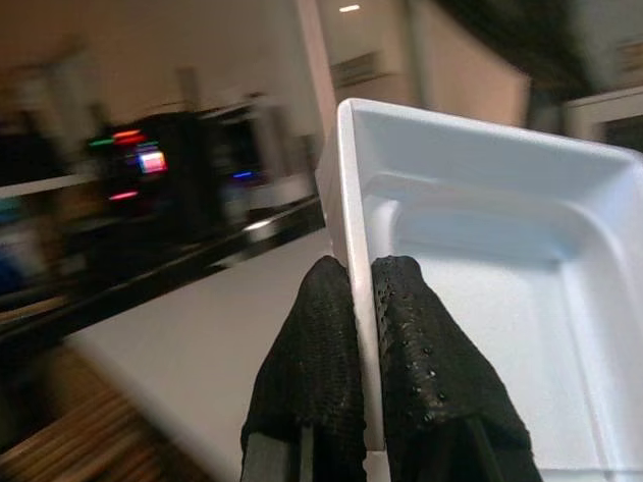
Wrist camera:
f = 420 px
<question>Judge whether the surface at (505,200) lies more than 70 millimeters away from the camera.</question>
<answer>yep</answer>
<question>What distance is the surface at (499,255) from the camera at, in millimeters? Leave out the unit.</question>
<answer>154</answer>
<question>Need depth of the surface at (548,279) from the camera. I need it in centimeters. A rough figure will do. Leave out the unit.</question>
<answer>15</answer>
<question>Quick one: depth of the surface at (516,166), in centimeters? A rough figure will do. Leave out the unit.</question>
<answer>14</answer>
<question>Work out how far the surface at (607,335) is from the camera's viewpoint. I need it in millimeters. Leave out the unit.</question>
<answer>140</answer>
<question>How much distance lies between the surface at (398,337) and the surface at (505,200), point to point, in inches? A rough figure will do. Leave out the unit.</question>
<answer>4</answer>
